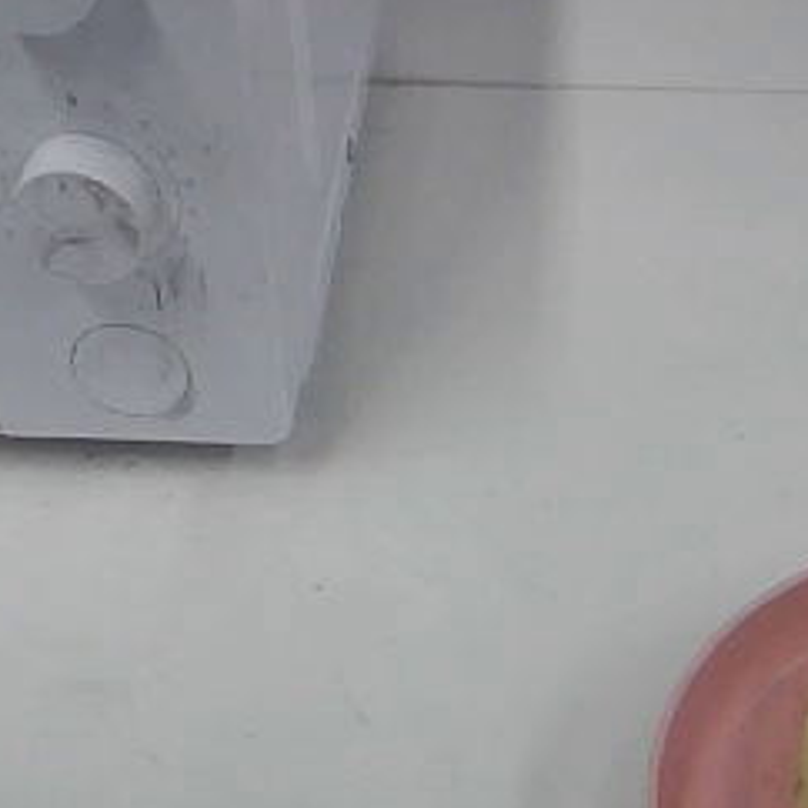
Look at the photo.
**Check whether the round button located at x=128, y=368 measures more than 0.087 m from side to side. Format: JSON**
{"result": false}

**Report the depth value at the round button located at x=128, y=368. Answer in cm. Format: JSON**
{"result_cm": 50.9}

